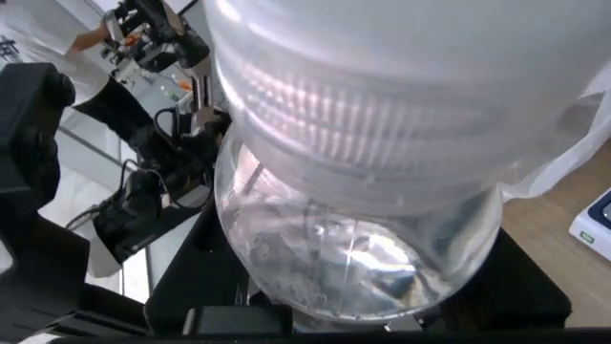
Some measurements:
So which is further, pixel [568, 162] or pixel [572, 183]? Pixel [572, 183] sits farther back.
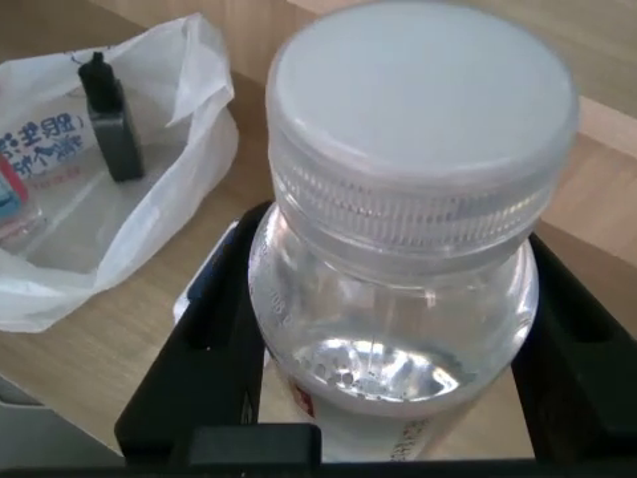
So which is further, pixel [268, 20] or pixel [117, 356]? Pixel [268, 20] sits farther back.
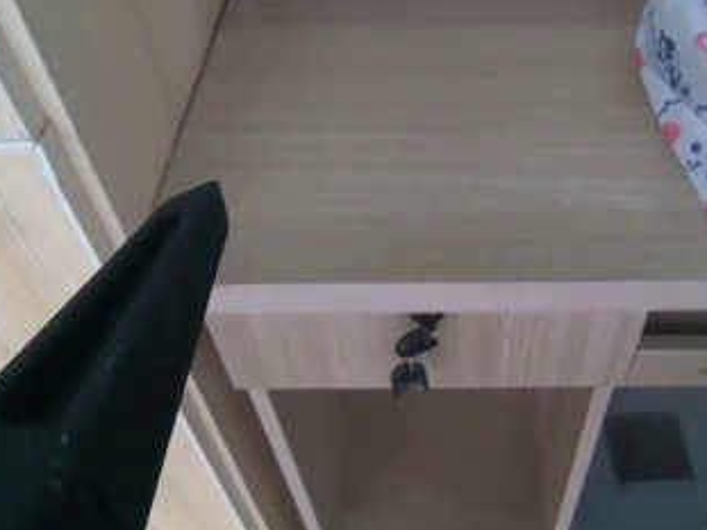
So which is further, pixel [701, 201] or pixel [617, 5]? Pixel [617, 5] sits farther back.
